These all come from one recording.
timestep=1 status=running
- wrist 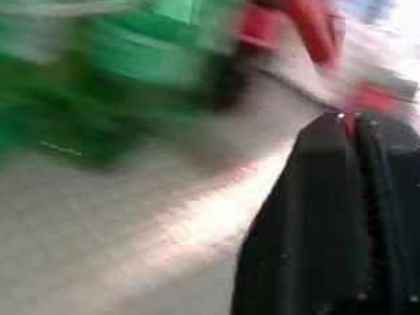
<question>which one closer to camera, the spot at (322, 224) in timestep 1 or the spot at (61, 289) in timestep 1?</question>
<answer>spot at (322, 224) in timestep 1</answer>
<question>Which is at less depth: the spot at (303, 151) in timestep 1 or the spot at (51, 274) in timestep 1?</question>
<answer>spot at (303, 151) in timestep 1</answer>
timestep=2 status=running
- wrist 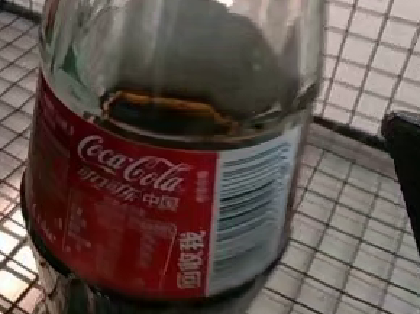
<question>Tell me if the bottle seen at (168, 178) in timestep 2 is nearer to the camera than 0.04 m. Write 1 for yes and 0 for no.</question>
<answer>0</answer>
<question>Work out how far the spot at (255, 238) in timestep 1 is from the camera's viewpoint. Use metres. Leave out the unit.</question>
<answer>0.067</answer>
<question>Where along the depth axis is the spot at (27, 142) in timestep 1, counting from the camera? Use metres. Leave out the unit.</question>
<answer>0.326</answer>
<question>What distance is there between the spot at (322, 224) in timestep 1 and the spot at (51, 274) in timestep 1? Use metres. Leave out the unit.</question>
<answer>0.213</answer>
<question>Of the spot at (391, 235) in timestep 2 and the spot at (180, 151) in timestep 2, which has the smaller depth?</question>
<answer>spot at (180, 151) in timestep 2</answer>
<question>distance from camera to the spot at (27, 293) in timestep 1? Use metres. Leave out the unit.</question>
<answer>0.246</answer>
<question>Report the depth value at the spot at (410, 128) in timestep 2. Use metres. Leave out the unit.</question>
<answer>0.098</answer>
